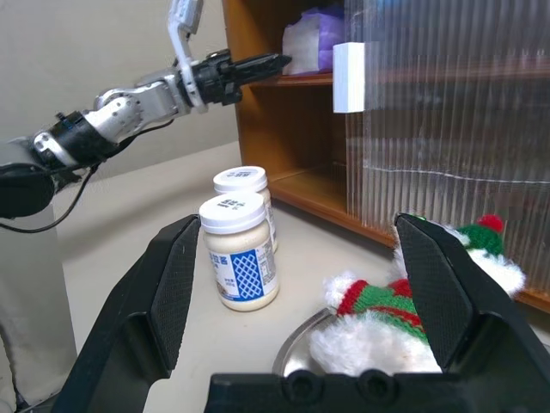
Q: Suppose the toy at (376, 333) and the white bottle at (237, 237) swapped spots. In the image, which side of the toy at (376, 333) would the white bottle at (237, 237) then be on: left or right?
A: right
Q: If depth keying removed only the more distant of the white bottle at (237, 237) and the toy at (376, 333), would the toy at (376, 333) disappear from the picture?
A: no
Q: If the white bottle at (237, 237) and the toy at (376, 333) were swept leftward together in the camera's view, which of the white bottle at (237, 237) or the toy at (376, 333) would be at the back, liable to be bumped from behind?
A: the toy
